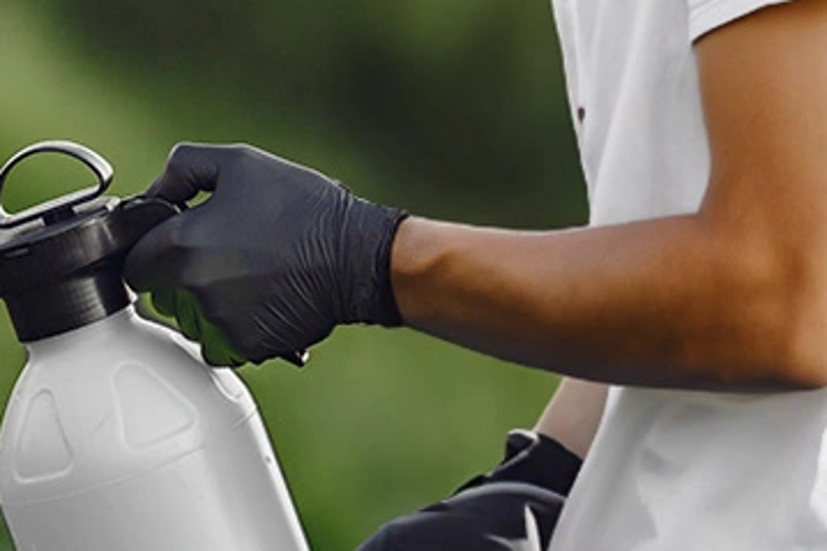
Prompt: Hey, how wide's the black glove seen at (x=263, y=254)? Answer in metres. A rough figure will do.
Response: about 0.1 m

